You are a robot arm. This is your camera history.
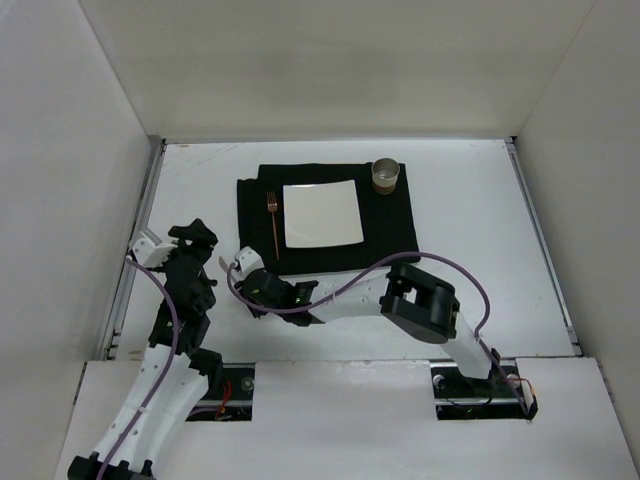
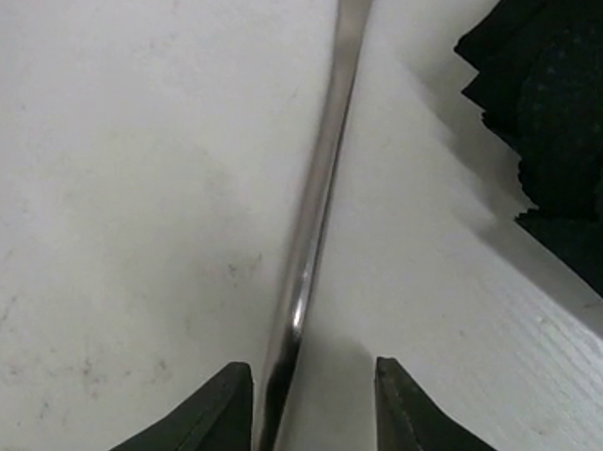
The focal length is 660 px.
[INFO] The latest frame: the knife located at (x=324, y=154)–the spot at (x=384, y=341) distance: 4.8 centimeters
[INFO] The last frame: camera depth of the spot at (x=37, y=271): 17.4 centimeters
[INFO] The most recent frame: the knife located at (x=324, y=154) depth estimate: 16.5 centimeters
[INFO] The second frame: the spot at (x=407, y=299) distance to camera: 15.6 centimeters
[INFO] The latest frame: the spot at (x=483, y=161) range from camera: 15.8 centimeters
